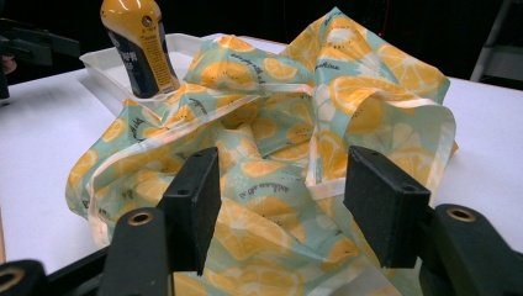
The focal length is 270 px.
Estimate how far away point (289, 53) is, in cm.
25.9
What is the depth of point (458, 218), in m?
0.062
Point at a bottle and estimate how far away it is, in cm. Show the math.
Pixel: (131, 16)
Edges: (118, 51), (164, 39)
Span in pixels = √((164 − 118)² + (51 − 39)²) = 48 px
True span ≈ 5.1 cm
Depth = focal length × true span / span in pixels = 270 × 5.1 / 48 = 28.7 cm
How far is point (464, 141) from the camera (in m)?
0.266
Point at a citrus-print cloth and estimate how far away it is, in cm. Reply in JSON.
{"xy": [288, 106], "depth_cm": 27.9}
